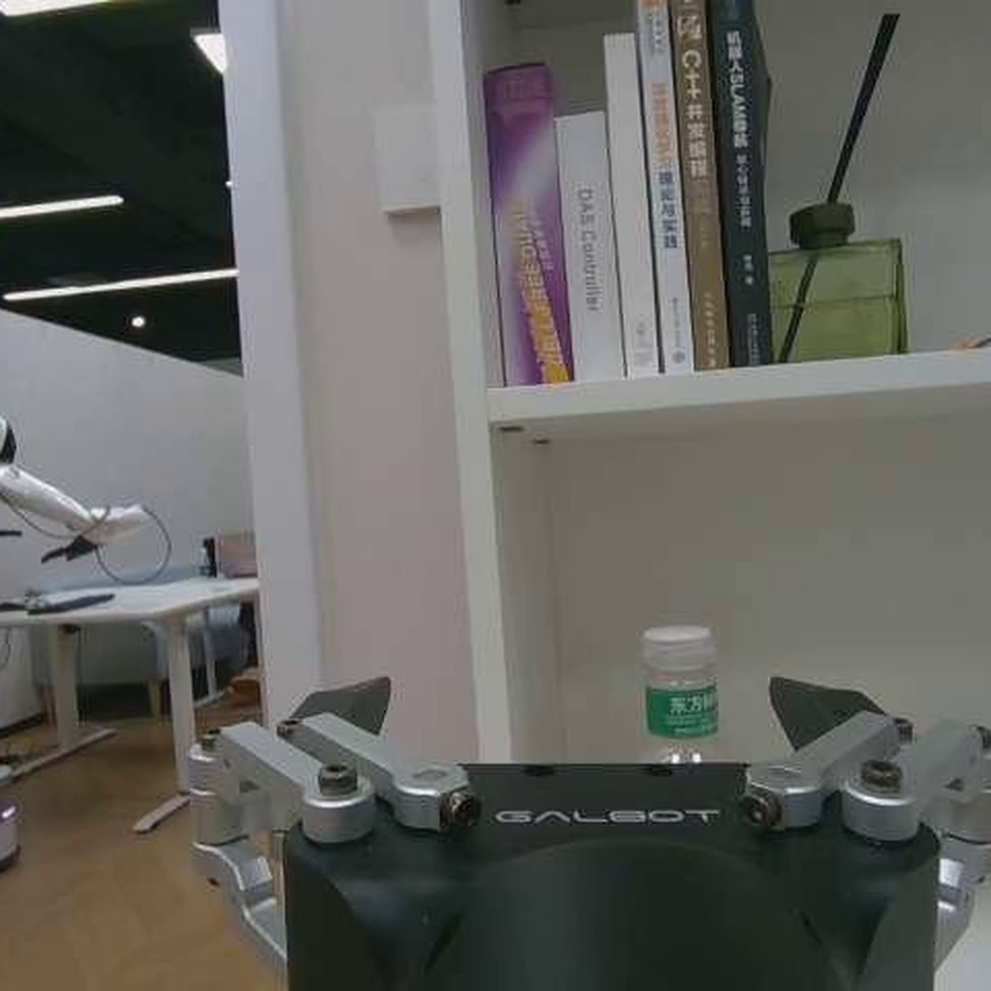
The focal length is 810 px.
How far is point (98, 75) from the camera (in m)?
4.662
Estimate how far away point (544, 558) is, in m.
0.627
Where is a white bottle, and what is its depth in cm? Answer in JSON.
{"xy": [682, 702], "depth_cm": 44.8}
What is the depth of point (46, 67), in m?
4.272
